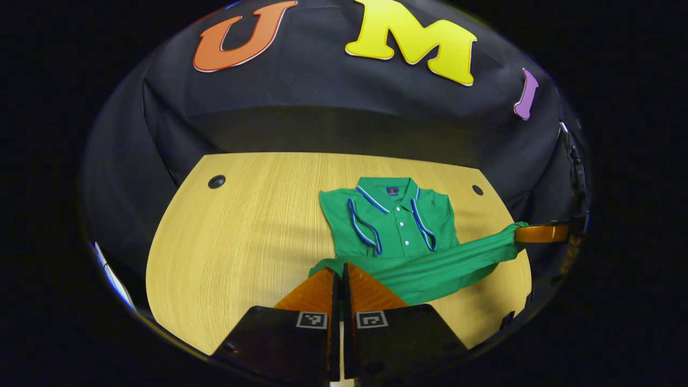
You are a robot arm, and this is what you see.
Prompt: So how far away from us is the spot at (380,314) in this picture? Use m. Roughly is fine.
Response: Depth: 0.07 m.

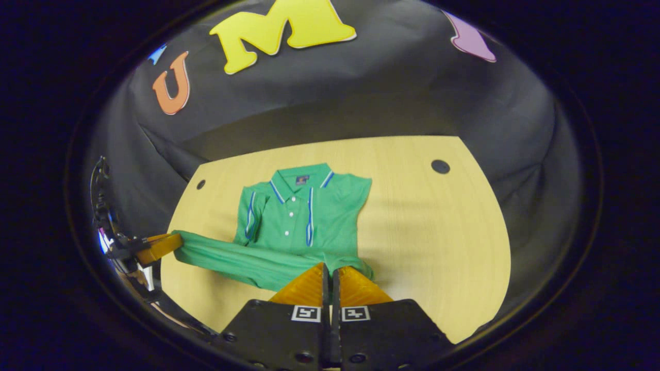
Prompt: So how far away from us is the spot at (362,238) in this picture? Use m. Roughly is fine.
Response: Depth: 0.30 m.

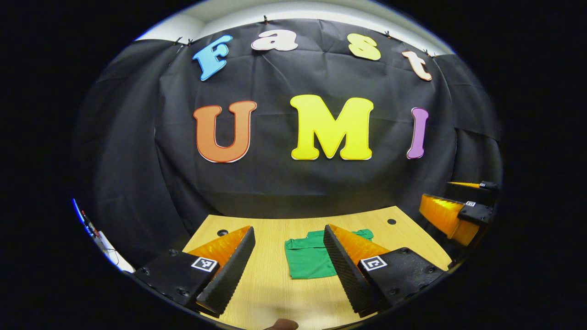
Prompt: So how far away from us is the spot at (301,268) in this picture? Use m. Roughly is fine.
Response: Depth: 0.43 m.

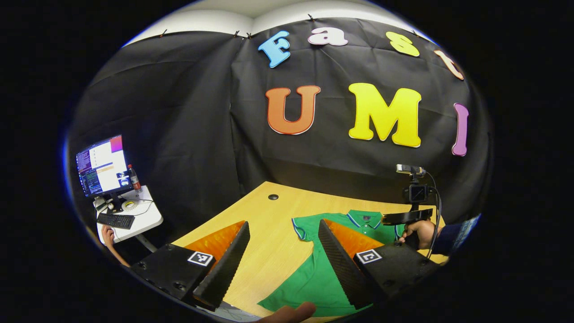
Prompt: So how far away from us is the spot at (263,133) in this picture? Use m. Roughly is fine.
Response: Depth: 0.78 m.

